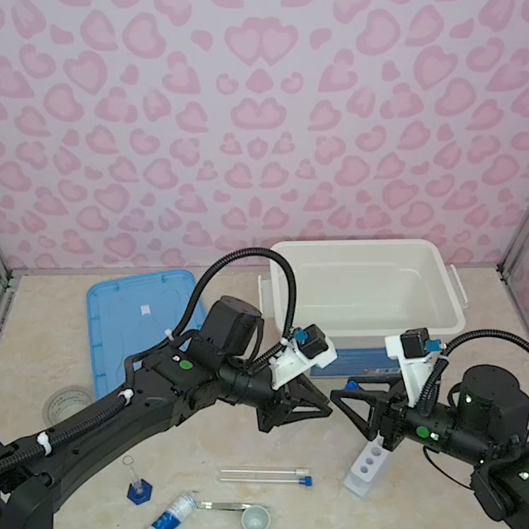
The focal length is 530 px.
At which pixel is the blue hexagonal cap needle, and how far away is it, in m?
(138, 491), 0.894 m
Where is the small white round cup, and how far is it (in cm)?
(256, 520), 85.6 cm
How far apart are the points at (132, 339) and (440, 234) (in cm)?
72.5
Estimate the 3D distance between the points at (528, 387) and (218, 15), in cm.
88.1
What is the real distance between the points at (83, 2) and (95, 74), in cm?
11.2
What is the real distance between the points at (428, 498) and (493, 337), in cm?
37.1
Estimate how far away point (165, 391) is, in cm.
57.2
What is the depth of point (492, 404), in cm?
56.1
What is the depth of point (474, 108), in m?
0.97
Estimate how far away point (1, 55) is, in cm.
89.3
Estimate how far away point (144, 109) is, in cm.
97.1
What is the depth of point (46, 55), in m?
0.90
